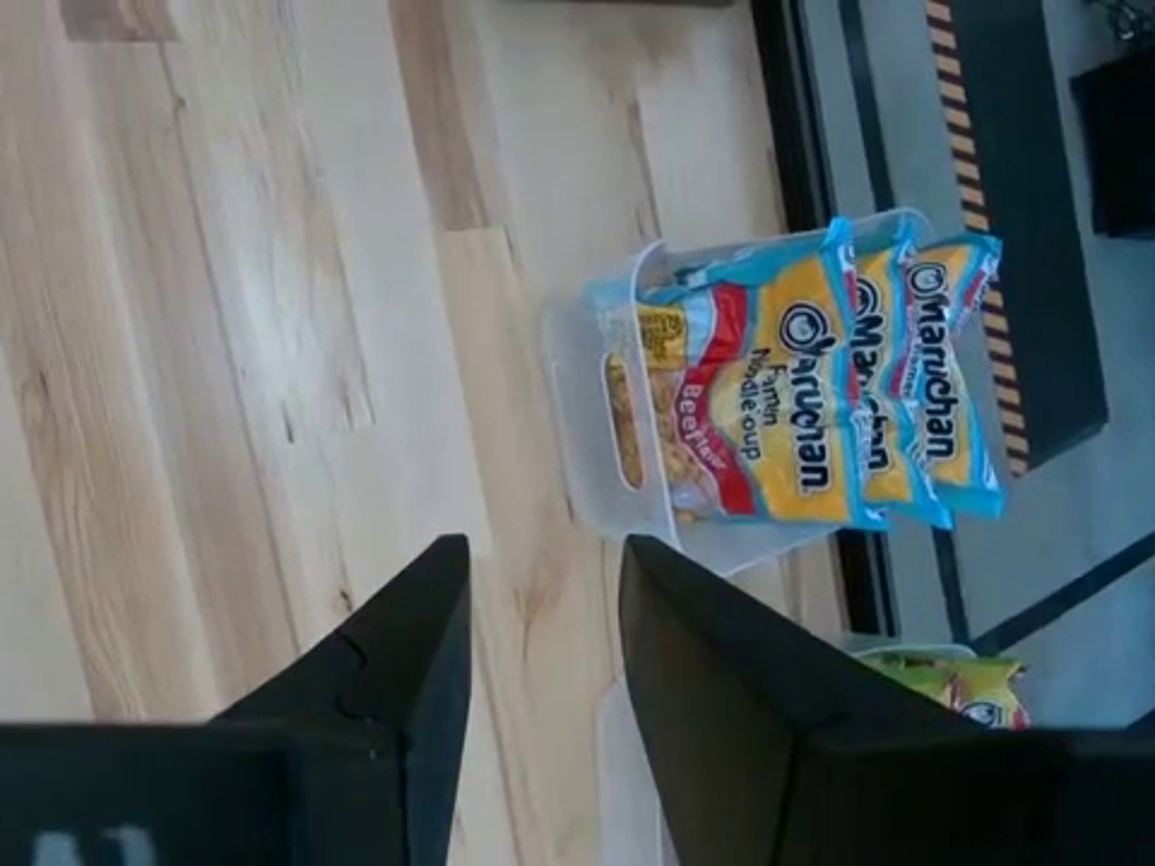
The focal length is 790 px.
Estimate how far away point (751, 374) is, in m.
0.341
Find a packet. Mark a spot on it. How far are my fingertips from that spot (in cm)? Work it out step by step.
Where the fingertips would meet: pixel (553, 570), depth ≈ 10.9 cm
Packet: pixel (954, 268), depth ≈ 37.1 cm
Ahead = object depth - fingertip depth = 37.1 - 10.9 = 26.2 cm
Right of the fingertips ≈ 21.7 cm
Down from the fingertips ≈ -9.9 cm
Straight-line distance = √(ahead² + right² + down²) = √(26.2² + 21.7² + (-9.9)²) = 35.4 cm
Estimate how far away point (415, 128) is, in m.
0.351
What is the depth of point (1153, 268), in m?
2.292
